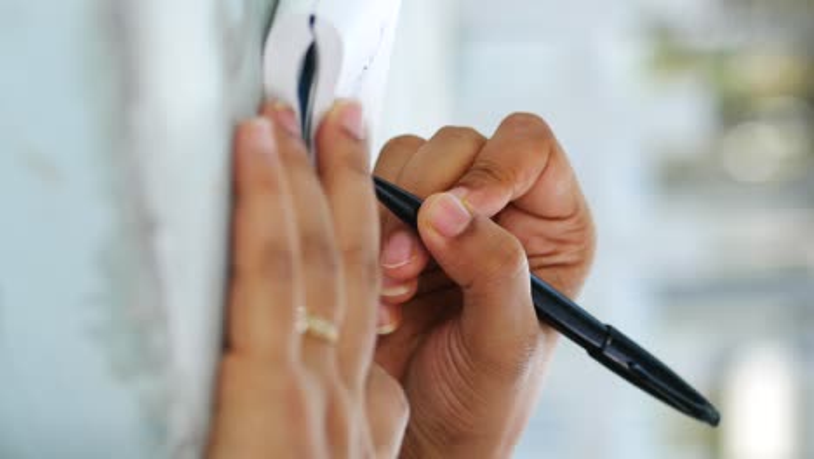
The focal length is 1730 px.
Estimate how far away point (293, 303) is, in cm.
35.4
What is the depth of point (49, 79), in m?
0.318
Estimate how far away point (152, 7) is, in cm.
32.4
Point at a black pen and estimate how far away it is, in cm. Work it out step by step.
Position in the image: (587, 331)
Edges: (374, 181), (719, 421)
Apparent size = √((719 - 374)² + (421 - 181)²) = 420 px
Real size ≈ 12.3 cm
Depth = focal length × real size / apparent size = 1730 × 12.3 / 420 = 50.7 cm
